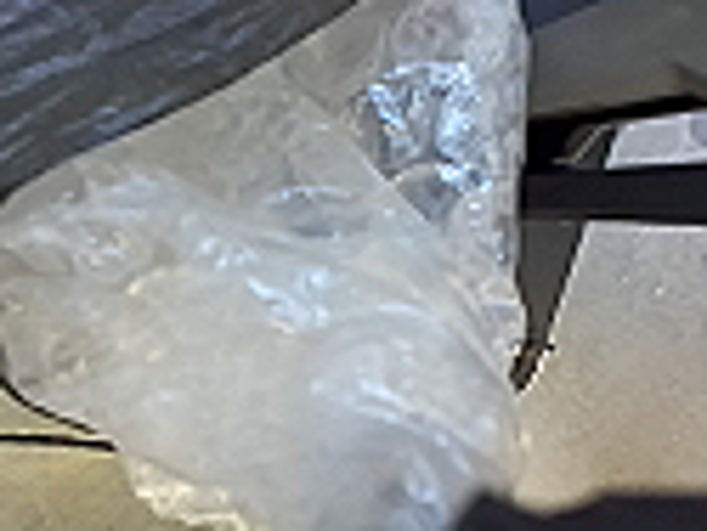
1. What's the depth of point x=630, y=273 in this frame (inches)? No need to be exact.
The camera is 43 in from point x=630, y=273.
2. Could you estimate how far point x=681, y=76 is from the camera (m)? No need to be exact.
Estimated at 0.21 m.
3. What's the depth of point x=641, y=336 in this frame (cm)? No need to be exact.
I'd estimate 111 cm.
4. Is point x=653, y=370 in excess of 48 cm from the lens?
Yes.
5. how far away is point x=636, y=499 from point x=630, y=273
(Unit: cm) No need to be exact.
~112 cm
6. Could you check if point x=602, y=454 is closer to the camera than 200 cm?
Yes.
